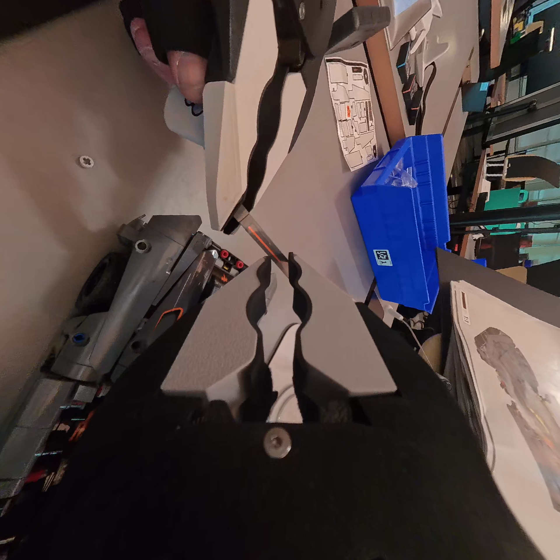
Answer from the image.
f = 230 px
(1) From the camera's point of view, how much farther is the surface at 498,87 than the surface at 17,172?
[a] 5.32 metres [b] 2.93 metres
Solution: [b]
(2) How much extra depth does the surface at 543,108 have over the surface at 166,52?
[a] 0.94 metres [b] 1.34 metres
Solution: [a]
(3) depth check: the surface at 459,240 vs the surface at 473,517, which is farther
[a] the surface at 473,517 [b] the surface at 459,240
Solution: [b]
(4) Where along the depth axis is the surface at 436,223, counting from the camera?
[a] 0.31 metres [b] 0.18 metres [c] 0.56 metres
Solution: [c]
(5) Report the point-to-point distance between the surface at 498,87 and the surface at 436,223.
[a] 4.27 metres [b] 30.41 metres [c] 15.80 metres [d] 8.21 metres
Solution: [a]
